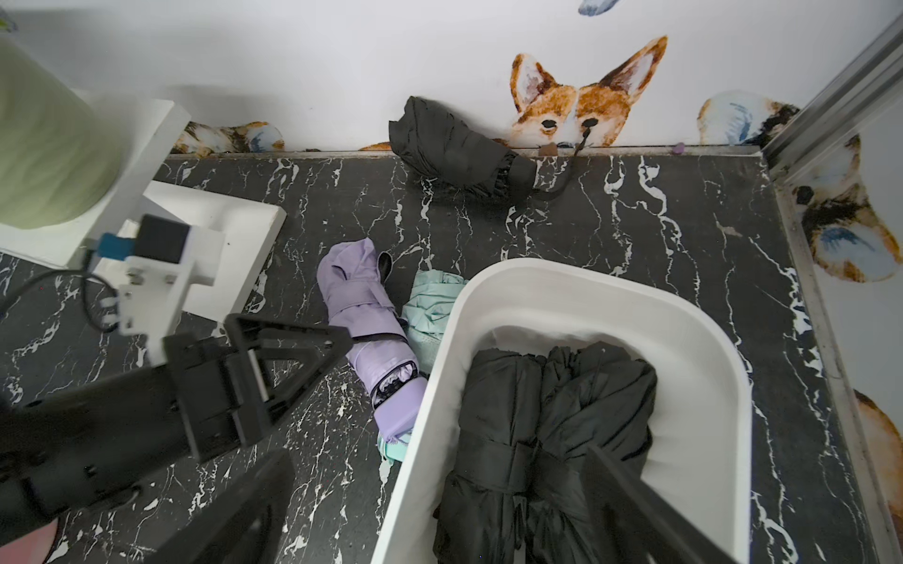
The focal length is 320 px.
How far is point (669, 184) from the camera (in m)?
0.366
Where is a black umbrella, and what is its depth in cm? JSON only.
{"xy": [484, 502], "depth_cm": 23.0}
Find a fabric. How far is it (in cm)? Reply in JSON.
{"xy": [359, 304], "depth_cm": 29.1}
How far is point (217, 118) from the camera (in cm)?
44.7
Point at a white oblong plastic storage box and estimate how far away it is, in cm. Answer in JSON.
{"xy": [531, 304], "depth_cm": 24.1}
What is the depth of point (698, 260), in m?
0.330
